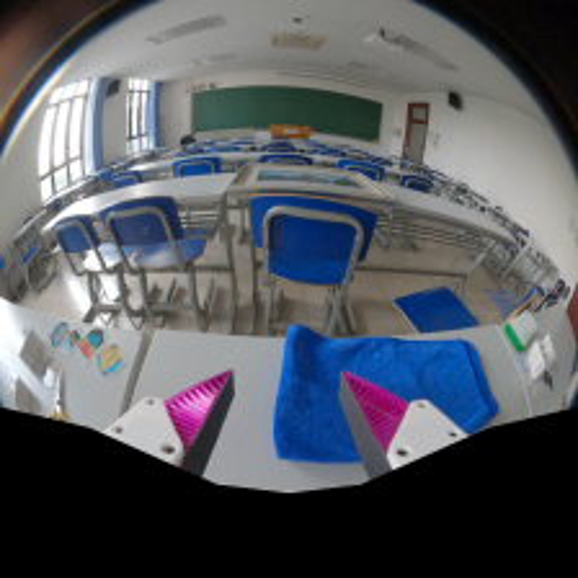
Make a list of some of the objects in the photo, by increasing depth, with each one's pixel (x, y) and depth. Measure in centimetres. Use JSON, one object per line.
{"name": "long white desk", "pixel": [243, 455], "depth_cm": 16.2}
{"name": "blue towel", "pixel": [310, 421], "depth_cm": 17.4}
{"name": "blue chair", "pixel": [150, 223], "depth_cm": 69.0}
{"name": "blue chair", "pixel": [303, 241], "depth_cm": 70.4}
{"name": "blue chair", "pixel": [429, 310], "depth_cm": 81.2}
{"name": "blue chair", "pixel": [132, 176], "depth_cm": 126.5}
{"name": "blue chair", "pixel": [279, 158], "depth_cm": 139.8}
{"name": "blue chair", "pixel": [192, 166], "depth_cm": 142.2}
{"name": "blue chair", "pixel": [359, 166], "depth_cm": 149.2}
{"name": "blue chair", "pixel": [419, 184], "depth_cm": 154.7}
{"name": "brown door", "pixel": [416, 122], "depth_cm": 410.9}
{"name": "green chalkboard", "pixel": [256, 107], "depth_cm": 459.5}

